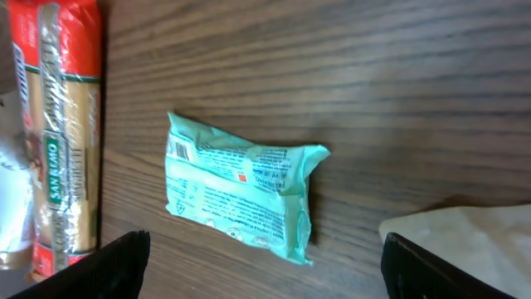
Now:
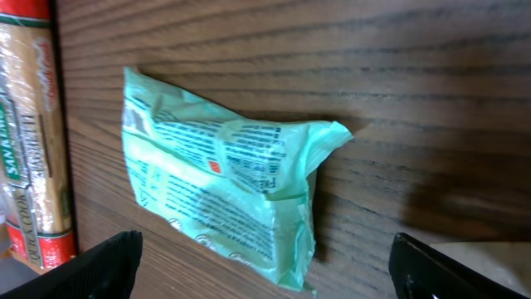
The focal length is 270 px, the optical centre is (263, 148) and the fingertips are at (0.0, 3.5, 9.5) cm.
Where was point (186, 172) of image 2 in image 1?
[219, 184]
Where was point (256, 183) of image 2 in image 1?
[273, 185]
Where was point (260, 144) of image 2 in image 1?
[274, 160]
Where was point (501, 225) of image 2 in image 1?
[419, 203]
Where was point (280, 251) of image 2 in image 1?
[288, 231]
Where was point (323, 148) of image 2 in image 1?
[313, 161]
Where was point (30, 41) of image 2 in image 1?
[86, 93]
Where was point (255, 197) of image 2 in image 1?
[272, 194]
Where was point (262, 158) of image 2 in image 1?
[276, 169]
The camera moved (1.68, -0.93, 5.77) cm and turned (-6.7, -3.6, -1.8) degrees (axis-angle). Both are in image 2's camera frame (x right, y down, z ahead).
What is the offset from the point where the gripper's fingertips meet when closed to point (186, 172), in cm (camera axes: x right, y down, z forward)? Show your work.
In image 1: (219, 184)
Lens distortion: small
With the camera's turn undone = (219, 184) rotated by (6.7, 3.6, 1.8) degrees = (236, 151)
Parallax in x = 236 - 186 = 50 px
Pixels from centre = 236 - 263 = -27 px
Depth = (focal length * move right - pixels from centre * move ahead) / parallax = (270 * 1.68 - (-27) * 5.77) / 50 = (453.6 - (-155.79)) / 50 = 609.39 / 50 = 12.2 cm
Right of the camera = (x - centre x) * depth / focal length = (186 - 263) * 12.2 / 270 = -3.5 cm
Down from the camera = (y - centre y) * depth / focal length = (172 - 148) * 12.2 / 270 = 1.1 cm
From the fingertips = (right, down, depth) - fingertips = (-3.5, 1.1, 12.2) - (0.0, 3.5, 9.5) = (-3.5, -2.4, 2.7) cm
Is that point where the fingertips would close? no
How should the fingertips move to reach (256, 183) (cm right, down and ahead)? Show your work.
In image 1: (273, 185)
Lens distortion: small
With the camera's turn undone = (273, 185) rotated by (6.7, 3.6, 1.8) degrees = (289, 154)
Parallax in x = 289 - 256 = 33 px
Pixels from centre = 289 - 263 = 26 px
Depth = (focal length * move right - pixels from centre * move ahead) / parallax = (270 * 1.68 - 26 * 5.77) / 33 = (453.6 - 150.02) / 33 = 303.58 / 33 = 9.2 cm
Right of the camera = (x - centre x) * depth / focal length = (256 - 263) * 9.2 / 270 = -0.2 cm
Down from the camera = (y - centre y) * depth / focal length = (183 - 148) * 9.2 / 270 = 1.2 cm
From the fingertips = (right, down, depth) - fingertips = (-0.2, 1.2, 9.2) - (0.0, 3.5, 9.5) = (-0.2, -2.3, -0.3) cm
Is that point where the fingertips would close? no
